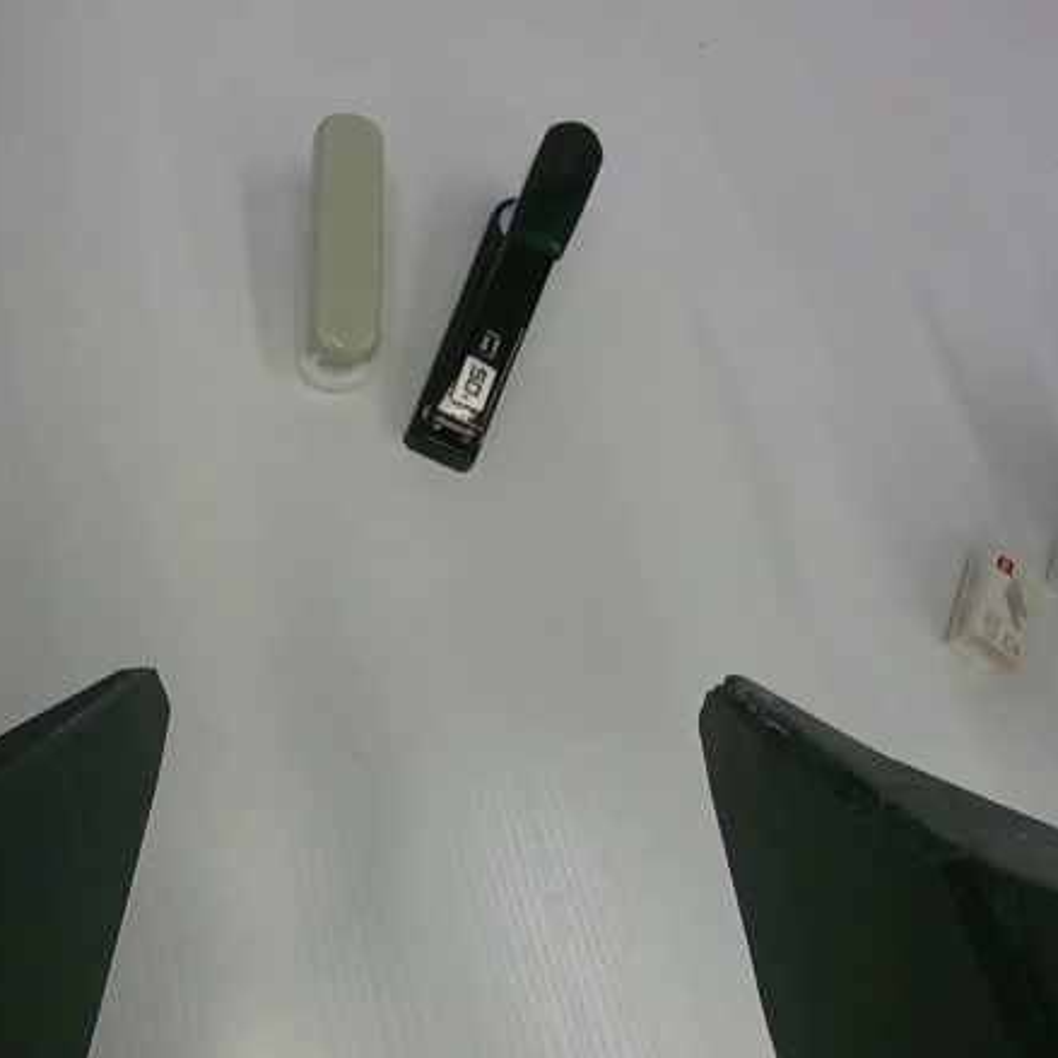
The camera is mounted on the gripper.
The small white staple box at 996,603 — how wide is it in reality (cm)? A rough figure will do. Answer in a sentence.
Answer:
In reality, the small white staple box at 996,603 is 3 centimeters wide.
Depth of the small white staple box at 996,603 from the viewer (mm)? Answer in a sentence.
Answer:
The distance from the camera to the small white staple box at 996,603 is 440 millimeters.
